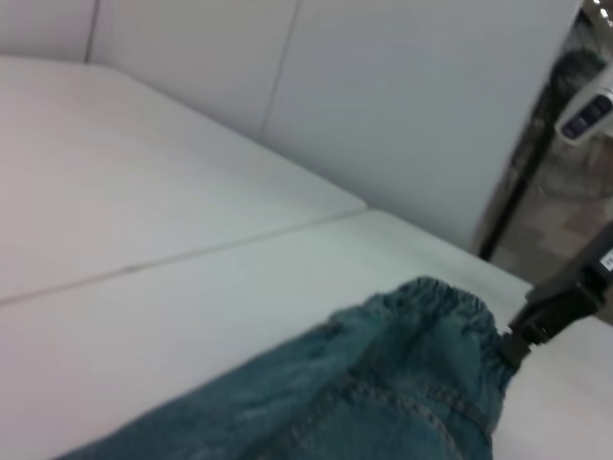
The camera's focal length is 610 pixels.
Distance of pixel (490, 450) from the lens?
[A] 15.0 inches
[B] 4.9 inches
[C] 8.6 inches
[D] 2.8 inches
A
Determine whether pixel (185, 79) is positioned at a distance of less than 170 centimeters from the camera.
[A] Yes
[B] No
A
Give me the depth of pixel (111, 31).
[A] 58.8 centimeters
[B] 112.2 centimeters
B
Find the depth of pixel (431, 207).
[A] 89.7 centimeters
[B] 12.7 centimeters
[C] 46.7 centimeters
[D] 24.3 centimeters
A
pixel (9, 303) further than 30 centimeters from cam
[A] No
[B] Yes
B
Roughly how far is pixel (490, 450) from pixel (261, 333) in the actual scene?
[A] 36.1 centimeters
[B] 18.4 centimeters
B
